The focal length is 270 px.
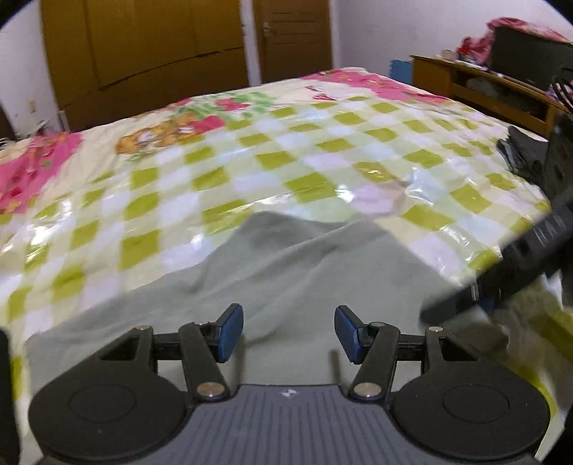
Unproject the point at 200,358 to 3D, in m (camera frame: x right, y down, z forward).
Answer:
(-0.028, 0.036, 0.076)

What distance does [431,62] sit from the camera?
116.3 centimetres

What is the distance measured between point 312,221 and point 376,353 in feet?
0.65

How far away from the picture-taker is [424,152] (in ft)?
1.32

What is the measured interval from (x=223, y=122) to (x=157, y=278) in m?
0.49

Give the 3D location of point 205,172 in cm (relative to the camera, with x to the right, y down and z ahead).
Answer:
(-13.1, -11.8, 39.7)

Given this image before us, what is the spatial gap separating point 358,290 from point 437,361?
139 mm

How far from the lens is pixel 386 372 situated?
0.212 ft

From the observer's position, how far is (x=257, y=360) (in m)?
0.17

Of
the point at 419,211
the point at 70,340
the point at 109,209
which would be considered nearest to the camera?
the point at 70,340

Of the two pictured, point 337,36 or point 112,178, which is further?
point 337,36

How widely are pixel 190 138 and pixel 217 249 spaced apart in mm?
406

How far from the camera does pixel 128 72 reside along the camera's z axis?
4.812ft

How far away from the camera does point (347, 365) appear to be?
0.540 ft

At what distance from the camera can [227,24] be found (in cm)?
155.2

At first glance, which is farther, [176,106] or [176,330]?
[176,106]

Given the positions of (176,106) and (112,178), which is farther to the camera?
(176,106)

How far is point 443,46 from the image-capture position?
1328 millimetres

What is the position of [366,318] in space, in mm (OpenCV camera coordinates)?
(59, 53, 188)

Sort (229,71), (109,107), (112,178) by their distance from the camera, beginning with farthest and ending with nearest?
(229,71), (109,107), (112,178)

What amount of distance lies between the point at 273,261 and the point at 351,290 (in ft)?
0.24

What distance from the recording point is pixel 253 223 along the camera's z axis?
0.862 feet

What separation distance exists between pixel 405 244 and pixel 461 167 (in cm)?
24.4
